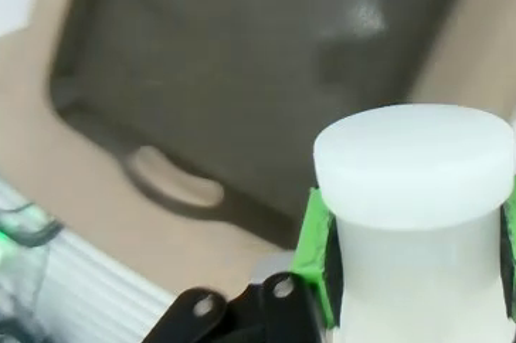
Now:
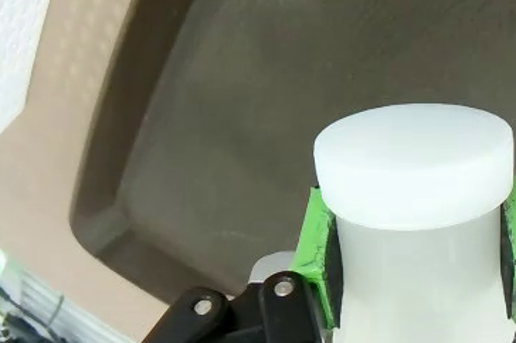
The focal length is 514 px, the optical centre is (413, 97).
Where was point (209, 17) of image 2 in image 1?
out of view
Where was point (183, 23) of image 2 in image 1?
out of view
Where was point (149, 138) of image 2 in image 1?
[105, 16]
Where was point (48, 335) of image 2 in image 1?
[36, 333]
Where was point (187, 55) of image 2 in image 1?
out of view
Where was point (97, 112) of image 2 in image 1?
out of view
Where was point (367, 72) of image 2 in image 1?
out of view
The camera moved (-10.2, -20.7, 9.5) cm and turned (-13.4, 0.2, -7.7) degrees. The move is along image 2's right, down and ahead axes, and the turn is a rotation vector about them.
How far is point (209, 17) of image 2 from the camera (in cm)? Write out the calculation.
Same point in image 1: out of view, so can't triangulate
Depth: about 21.8 cm
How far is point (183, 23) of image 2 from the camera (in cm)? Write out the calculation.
Same point in image 1: out of view, so can't triangulate
Depth: about 21.6 cm
